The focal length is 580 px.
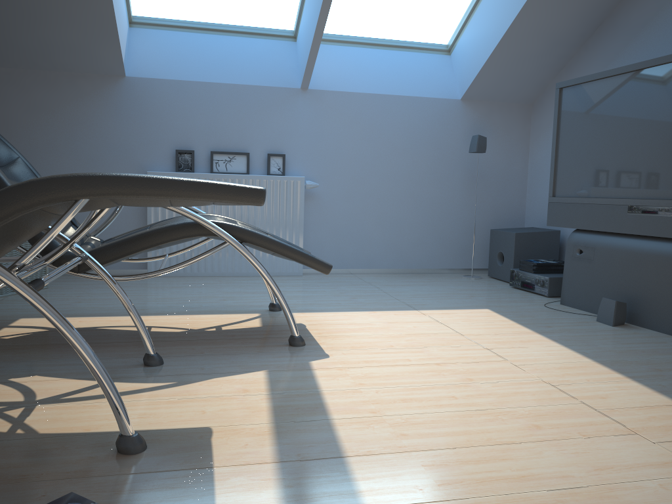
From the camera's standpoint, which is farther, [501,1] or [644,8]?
[501,1]

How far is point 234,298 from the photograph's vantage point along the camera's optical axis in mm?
3667

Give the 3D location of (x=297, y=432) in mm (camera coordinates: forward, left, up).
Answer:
(1657, 109, -513)

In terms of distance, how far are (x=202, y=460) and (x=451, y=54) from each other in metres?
4.54

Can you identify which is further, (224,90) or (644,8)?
(224,90)

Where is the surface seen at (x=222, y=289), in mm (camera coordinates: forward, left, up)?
(3991, 776, -254)

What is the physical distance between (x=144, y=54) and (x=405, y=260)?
8.76 ft

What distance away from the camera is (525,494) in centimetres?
134

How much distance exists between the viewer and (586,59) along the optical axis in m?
4.43

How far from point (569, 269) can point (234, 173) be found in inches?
100

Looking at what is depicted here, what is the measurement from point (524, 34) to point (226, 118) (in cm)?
234

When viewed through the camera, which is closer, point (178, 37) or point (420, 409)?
point (420, 409)

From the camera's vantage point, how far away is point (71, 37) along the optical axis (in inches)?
156

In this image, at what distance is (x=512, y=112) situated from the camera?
511cm

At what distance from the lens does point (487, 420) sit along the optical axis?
1784 mm

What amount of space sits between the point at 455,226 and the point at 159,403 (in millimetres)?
3700

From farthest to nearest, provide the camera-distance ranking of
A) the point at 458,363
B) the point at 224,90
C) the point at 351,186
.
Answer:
the point at 351,186, the point at 224,90, the point at 458,363

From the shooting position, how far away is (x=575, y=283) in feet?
12.0

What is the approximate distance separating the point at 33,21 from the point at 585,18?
12.4ft

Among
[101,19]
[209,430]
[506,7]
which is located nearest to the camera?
[209,430]

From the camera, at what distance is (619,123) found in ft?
11.1

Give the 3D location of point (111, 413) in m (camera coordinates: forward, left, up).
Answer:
(1.76, 0.68, -0.49)

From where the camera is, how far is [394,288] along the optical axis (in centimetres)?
422
